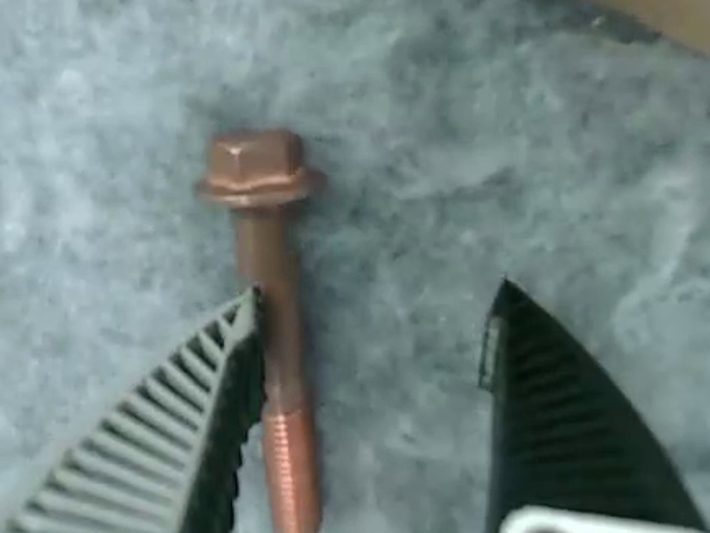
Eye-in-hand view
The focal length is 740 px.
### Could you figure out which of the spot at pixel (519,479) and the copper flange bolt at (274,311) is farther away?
The copper flange bolt at (274,311)

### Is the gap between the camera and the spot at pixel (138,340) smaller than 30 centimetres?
Yes

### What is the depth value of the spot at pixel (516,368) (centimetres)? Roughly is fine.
11 centimetres

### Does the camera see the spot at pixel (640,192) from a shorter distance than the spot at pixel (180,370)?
No

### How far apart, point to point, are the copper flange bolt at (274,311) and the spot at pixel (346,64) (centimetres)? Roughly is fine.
4 centimetres

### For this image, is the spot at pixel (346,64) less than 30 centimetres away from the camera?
Yes

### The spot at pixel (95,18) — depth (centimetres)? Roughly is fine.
11 centimetres

